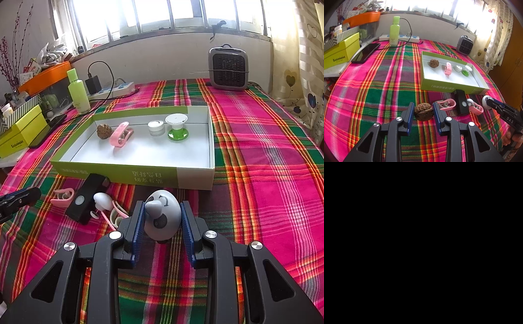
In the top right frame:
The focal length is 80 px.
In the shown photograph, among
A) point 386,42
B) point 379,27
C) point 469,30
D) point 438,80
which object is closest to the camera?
point 438,80

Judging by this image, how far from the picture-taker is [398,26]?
0.866ft

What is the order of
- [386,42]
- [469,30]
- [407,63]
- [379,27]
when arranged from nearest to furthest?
[407,63]
[386,42]
[379,27]
[469,30]

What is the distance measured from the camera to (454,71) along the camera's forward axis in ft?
0.887

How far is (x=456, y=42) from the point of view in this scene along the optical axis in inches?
24.55

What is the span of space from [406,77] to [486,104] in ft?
0.772

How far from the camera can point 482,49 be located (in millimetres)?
570

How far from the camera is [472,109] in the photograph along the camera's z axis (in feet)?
0.520

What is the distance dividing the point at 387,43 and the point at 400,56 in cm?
17.8

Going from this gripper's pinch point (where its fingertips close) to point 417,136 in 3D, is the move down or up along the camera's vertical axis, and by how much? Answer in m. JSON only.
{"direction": "down", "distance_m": 0.055}

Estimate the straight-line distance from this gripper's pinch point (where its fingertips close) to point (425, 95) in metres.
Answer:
0.044

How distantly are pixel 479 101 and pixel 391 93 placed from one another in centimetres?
25.9

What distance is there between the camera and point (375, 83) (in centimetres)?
16.3

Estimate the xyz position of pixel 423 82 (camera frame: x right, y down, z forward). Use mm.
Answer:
(0, -5, 161)

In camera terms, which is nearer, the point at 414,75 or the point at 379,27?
the point at 414,75

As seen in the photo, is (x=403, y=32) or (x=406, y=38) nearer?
(x=406, y=38)

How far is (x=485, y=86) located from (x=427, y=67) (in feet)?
0.747

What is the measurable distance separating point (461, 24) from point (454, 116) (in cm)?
75.9

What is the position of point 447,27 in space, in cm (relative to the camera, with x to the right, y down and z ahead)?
(21.4, -49.9, 51.4)

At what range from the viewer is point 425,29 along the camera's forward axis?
0.517 meters

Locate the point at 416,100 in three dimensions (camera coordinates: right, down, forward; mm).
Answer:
(-14, 33, 160)

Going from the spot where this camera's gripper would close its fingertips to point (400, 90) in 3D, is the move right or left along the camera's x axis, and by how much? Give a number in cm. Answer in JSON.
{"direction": "left", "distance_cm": 5.2}

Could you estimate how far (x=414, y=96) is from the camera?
16.5 cm

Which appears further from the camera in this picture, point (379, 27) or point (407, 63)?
point (379, 27)

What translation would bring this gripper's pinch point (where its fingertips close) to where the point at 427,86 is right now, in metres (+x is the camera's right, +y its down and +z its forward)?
(0.009, -0.032, 0.039)

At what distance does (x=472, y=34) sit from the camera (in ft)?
1.822

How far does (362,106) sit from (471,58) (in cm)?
66.8
